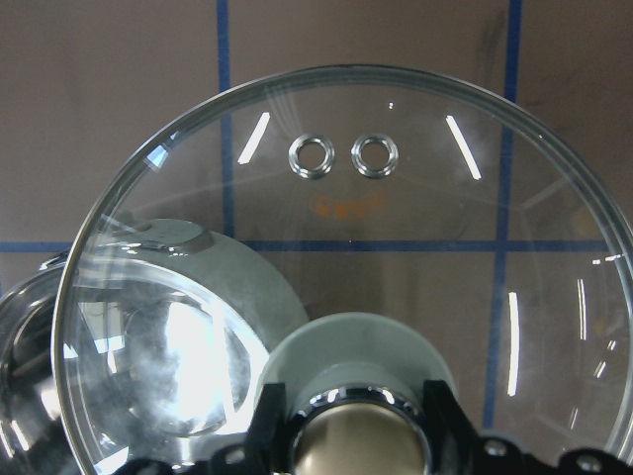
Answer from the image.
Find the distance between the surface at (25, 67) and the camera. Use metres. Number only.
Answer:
0.409
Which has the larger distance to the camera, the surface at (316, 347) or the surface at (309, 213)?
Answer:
surface at (309, 213)
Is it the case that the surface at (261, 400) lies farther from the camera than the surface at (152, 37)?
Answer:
no
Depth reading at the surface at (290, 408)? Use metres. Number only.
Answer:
0.141
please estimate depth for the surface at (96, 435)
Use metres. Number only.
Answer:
0.199
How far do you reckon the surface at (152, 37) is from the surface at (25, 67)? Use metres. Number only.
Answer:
0.123
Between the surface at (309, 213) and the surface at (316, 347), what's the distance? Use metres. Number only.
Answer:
0.262
